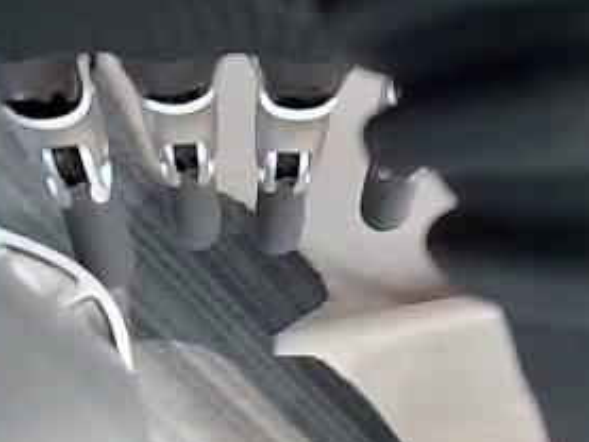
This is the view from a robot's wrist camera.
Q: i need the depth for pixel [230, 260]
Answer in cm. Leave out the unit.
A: 72.6
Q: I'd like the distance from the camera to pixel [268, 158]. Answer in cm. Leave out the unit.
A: 14.8
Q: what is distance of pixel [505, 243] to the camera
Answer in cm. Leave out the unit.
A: 6.7
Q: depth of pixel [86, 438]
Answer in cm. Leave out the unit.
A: 16.5
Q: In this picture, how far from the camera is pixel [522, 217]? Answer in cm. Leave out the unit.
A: 6.5
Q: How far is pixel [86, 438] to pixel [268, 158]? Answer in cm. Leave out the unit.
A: 9.1
